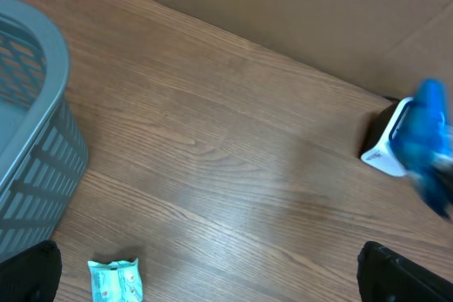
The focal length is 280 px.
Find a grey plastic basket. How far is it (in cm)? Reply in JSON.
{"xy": [8, 153], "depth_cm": 21.4}
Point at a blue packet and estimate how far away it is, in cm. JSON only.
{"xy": [423, 143], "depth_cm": 31.4}
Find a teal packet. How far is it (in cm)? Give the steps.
Location: (116, 279)
Opposite edges: (92, 288), (141, 286)
Apparent size = √((141 - 92)² + (288 - 286)²) = 49 px
Physical size ≈ 7.1 cm
Distance from the camera = focal length · physical size / apparent size = 280 · 7.1 / 49 = 40.6 cm
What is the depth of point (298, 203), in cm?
51.4
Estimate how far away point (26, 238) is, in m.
0.324
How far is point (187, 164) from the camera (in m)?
0.507
